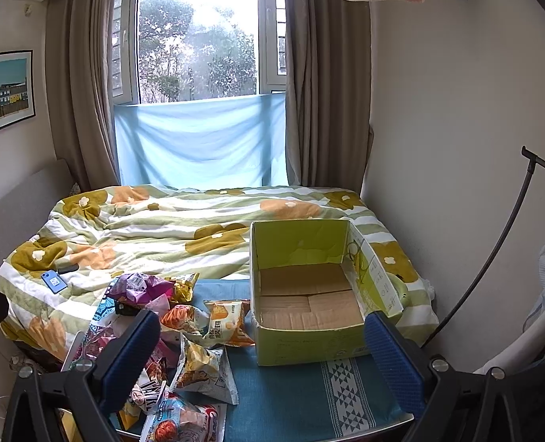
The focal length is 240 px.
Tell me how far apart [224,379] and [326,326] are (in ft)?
0.710

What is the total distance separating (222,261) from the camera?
2.839 feet

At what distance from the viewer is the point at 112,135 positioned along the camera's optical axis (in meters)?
1.316

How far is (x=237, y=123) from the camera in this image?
1511 mm

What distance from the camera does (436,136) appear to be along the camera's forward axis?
786 mm

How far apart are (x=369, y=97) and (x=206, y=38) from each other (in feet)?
3.621

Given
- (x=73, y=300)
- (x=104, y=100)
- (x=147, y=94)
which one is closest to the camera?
(x=73, y=300)

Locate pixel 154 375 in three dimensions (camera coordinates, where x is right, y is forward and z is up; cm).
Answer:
(-18.6, 29.5, -24.2)

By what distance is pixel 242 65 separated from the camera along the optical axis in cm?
135.9

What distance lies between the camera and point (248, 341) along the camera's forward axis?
0.385 metres

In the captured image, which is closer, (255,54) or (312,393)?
(312,393)

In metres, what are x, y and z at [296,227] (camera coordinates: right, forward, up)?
(0.057, 0.576, -0.014)

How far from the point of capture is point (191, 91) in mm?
1394

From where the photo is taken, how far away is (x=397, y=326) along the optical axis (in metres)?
0.652

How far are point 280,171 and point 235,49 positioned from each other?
36.55 inches

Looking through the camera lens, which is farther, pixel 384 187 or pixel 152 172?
pixel 152 172

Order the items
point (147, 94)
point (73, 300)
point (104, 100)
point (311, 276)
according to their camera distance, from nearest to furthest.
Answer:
point (311, 276)
point (73, 300)
point (104, 100)
point (147, 94)

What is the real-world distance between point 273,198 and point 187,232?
1.550 feet

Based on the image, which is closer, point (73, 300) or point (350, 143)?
point (73, 300)

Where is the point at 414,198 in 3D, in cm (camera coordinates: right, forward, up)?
(66.9, 100.6, 11.9)

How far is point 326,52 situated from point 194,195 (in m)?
1.130

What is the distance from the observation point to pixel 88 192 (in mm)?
1132

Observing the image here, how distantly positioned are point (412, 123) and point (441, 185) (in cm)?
33.8
